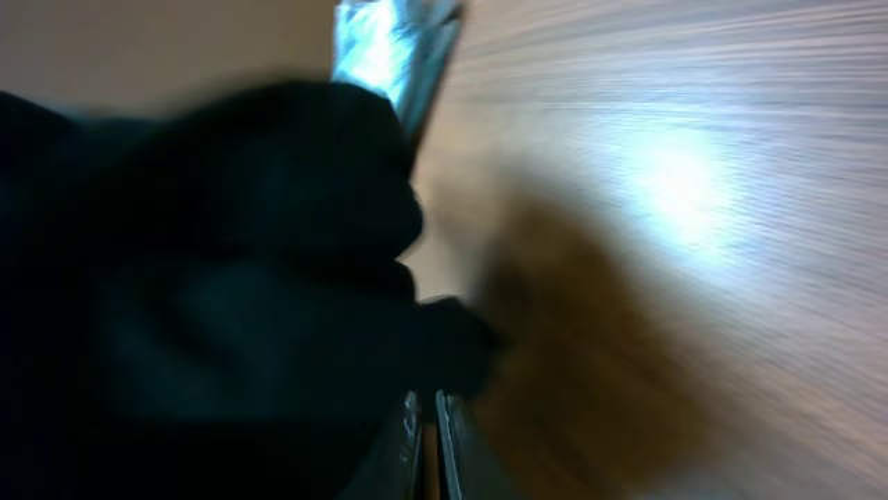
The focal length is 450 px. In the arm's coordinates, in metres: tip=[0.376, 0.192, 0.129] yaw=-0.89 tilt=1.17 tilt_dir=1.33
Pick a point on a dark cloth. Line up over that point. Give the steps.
Dark cloth: pixel (208, 278)
Where the gripper would land: (741, 425)
Error right in the picture ≈ -0.097 m
Error up in the picture ≈ 0.049 m
Picture right, in the arm's axes = (cos(yaw), sin(yaw)) = (cos(-0.89), sin(-0.89)) = (0.629, -0.777)
Picture up, in the arm's axes = (-sin(yaw), cos(yaw)) = (0.777, 0.629)
Move = error right * picture right + error up * picture up = -0.097 * (0.629, -0.777) + 0.049 * (0.777, 0.629) = (-0.023, 0.106) m
New position = tip + move = (0.376, 0.192) + (-0.023, 0.106) = (0.353, 0.298) m
Length of the move = sqrt((-0.023)^2 + 0.106^2) = 0.108 m
Lined up before moving (within 0.02 m)? 0.108 >= 0.02, so no
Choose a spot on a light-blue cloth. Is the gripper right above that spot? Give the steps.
Light-blue cloth: pixel (396, 40)
Where the gripper would land: (741, 425)
Error right in the picture ≈ -0.223 m
Error up in the picture ≈ 0.368 m
Picture right, in the arm's axes = (cos(yaw), sin(yaw)) = (cos(-0.89), sin(-0.89)) = (0.629, -0.777)
Picture up, in the arm's axes = (-sin(yaw), cos(yaw)) = (0.777, 0.629)
Move = error right * picture right + error up * picture up = -0.223 * (0.629, -0.777) + 0.368 * (0.777, 0.629) = (0.146, 0.405) m
New position = tip + move = (0.376, 0.192) + (0.146, 0.405) = (0.522, 0.597) m
Length of the move = sqrt(0.146^2 + 0.405^2) = 0.431 m
Lined up (within 0.02 m)? 0.431 >= 0.02, so no
